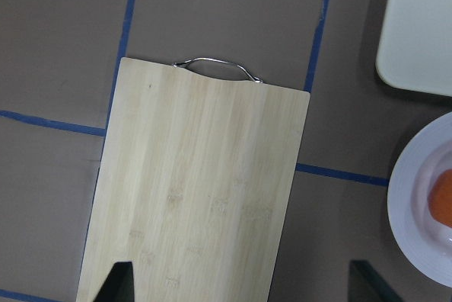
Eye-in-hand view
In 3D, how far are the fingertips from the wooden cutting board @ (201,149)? about 29.0 cm
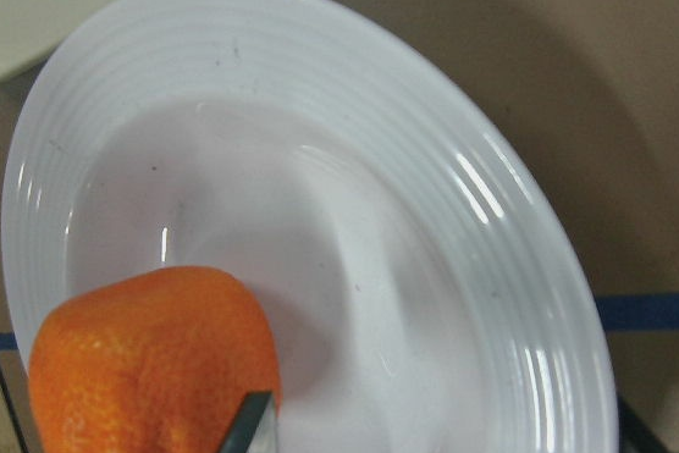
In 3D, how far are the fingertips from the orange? about 7.6 cm
